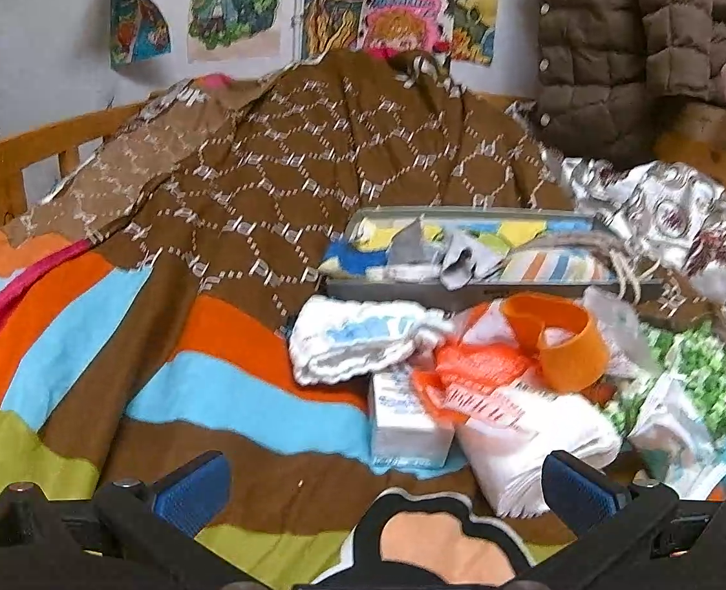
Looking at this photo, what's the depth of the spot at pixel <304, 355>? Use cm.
36.3 cm.

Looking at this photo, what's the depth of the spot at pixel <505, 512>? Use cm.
26.2 cm.

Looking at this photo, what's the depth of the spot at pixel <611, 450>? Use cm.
25.9 cm.

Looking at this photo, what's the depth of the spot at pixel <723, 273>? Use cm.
45.7 cm.

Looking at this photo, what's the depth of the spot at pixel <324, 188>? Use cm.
67.1 cm.

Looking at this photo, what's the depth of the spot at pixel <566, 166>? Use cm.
92.1 cm.

